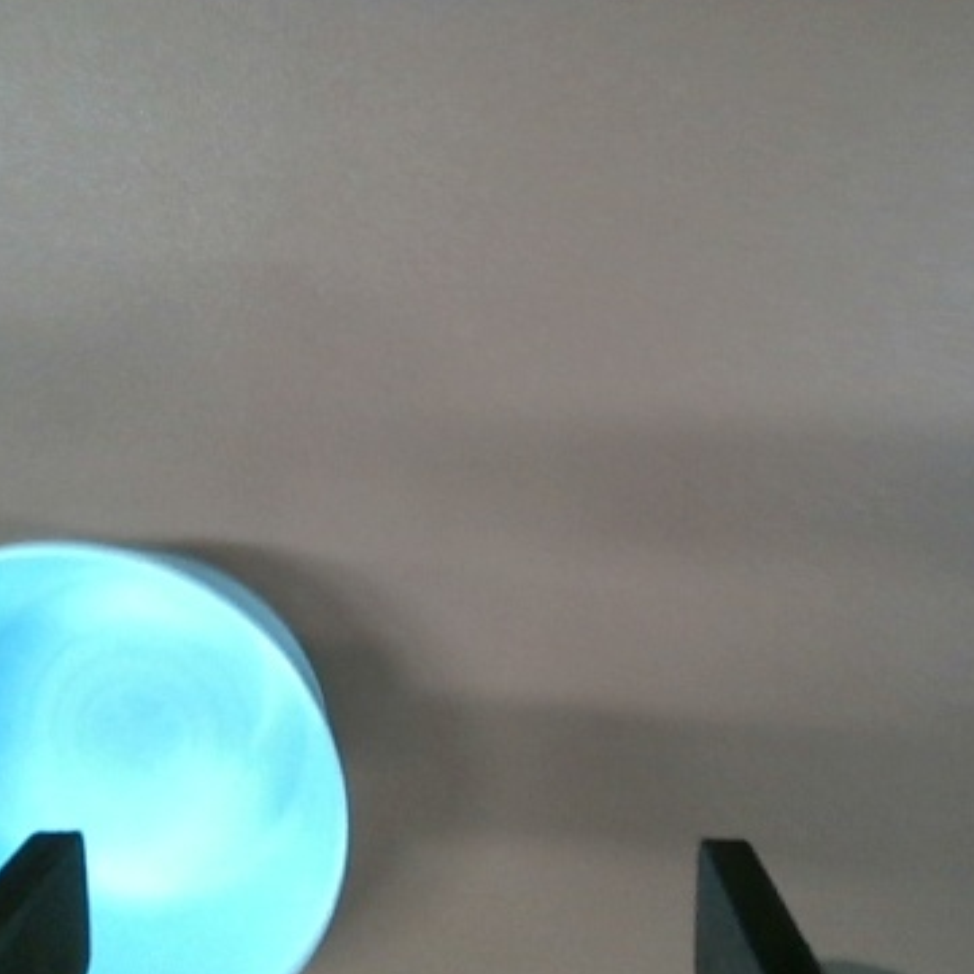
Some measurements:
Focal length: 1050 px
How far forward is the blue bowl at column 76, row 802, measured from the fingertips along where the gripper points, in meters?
0.093 meters
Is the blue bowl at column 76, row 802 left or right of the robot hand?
left
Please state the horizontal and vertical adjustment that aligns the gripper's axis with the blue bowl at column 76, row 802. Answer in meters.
left by 0.087 meters and down by 0.031 meters
